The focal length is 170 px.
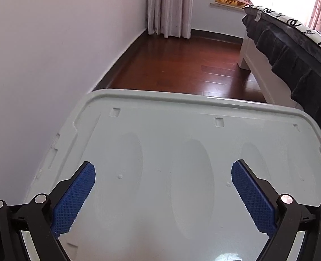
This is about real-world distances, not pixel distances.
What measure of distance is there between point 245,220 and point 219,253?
6.8cm

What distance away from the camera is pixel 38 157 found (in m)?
0.538

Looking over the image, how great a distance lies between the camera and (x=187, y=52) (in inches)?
57.79

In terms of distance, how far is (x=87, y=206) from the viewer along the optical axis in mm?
230

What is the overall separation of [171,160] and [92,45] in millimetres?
782

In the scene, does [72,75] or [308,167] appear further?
[72,75]

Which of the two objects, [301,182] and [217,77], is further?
[217,77]

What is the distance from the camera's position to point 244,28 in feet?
5.324

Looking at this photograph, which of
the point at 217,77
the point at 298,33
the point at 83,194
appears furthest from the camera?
the point at 217,77

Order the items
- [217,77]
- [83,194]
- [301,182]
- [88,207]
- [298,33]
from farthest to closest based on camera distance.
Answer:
[217,77], [298,33], [301,182], [88,207], [83,194]

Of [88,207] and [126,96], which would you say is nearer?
[88,207]

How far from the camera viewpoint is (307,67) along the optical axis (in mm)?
421

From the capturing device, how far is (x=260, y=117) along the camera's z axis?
37.3 cm

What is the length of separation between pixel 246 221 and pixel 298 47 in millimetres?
699

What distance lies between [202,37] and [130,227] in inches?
80.92

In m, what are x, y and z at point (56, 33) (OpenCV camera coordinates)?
(-0.399, -0.355, 0.494)

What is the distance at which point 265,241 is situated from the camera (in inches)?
7.50

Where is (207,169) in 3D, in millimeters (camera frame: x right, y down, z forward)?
(81, 68, 286)

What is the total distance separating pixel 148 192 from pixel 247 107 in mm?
306

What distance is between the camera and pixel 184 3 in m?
1.415

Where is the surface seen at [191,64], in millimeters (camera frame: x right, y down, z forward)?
(252, -535, 1316)

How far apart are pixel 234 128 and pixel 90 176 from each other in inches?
12.63

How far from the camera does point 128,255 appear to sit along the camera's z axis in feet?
0.614
